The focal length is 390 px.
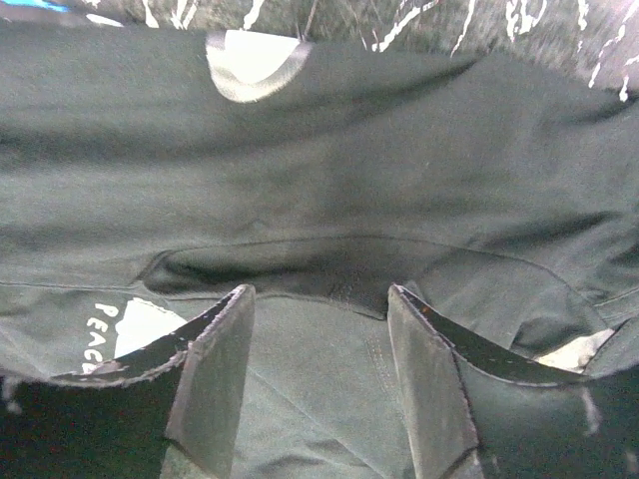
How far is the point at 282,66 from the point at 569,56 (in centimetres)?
10.8

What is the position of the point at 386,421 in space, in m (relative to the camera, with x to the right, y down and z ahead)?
(0.035, 0.098, 0.215)

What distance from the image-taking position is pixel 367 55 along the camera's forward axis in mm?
143

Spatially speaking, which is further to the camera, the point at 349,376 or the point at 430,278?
the point at 349,376

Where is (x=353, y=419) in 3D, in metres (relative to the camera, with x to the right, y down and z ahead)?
(0.017, 0.096, 0.212)

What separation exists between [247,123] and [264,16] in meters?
0.041

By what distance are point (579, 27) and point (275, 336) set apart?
177 millimetres

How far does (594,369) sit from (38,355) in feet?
0.996

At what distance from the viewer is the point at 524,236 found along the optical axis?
174 mm

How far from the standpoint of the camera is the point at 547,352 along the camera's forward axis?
19.4 cm

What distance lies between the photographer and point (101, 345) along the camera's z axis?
8.52 inches

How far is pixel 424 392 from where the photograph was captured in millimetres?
96

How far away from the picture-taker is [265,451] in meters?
0.238

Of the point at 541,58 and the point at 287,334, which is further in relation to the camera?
the point at 287,334

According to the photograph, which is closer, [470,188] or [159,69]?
[159,69]

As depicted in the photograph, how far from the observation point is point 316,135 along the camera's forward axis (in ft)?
0.501

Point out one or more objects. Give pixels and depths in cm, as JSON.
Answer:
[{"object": "collar", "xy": [329, 262], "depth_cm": 17.5}]

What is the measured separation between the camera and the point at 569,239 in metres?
0.173
